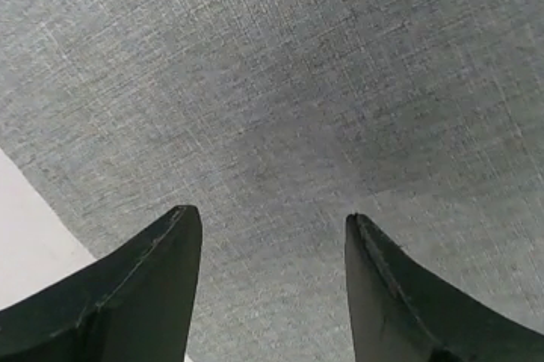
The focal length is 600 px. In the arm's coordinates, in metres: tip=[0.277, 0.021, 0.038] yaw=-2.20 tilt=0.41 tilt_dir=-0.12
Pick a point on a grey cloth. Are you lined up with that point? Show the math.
Grey cloth: pixel (469, 14)
Where the gripper would land: (291, 174)
Gap right in the image: about 0.042 m
Gap up in the image: about 0.050 m
Image right, in the arm's axes = (cos(yaw), sin(yaw)) = (cos(-2.20), sin(-2.20)) = (-0.589, -0.808)
Image up, in the arm's axes = (-sin(yaw), cos(yaw)) = (0.808, -0.589)
Move = gap right * image right + gap up * image up = 0.042 * (-0.589, -0.808) + 0.050 * (0.808, -0.589) = (0.016, -0.063) m
Goal = tip + move = (0.277, 0.021) + (0.016, -0.063) = (0.293, -0.042) m
Length of the move = sqrt(0.016^2 + (-0.063)^2) = 0.065 m
Lined up (within 0.02 m)? 0.065 >= 0.02, so no
